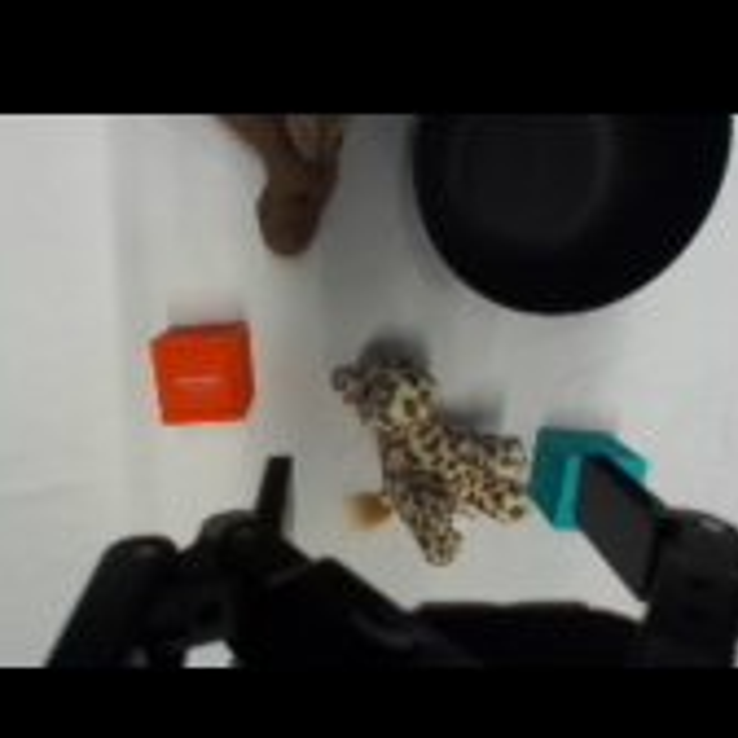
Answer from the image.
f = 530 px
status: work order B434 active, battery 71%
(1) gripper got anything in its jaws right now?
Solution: No, the jaws are open and don't appear to be holding anything.
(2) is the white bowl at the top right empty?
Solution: looks empty, but the bowl is black
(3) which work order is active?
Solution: B434
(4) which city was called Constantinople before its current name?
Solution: Istanbul, in Turkey, was formerly called Constantinople.
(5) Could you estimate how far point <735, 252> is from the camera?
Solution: roughly 15.3 inches
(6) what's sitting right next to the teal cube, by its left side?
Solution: the spotted plush toy
